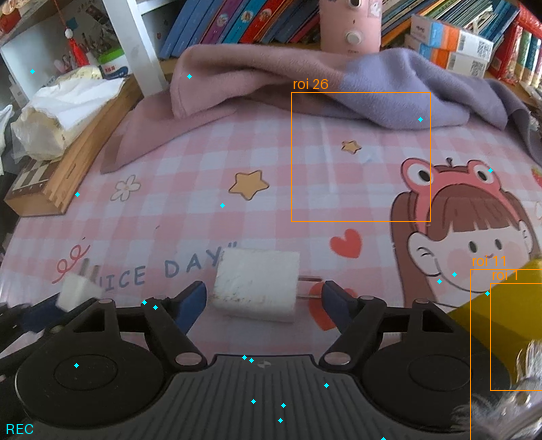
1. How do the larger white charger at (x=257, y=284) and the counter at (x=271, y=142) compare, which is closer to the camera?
larger white charger
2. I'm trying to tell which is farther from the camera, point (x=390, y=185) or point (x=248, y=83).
point (x=248, y=83)
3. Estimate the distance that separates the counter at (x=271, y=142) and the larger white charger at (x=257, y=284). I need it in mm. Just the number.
166
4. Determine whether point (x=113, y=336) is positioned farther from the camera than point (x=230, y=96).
no
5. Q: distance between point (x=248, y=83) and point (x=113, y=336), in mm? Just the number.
262
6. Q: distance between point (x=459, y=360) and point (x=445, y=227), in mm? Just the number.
170
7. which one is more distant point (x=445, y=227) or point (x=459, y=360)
point (x=445, y=227)
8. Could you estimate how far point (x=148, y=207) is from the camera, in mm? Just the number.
227
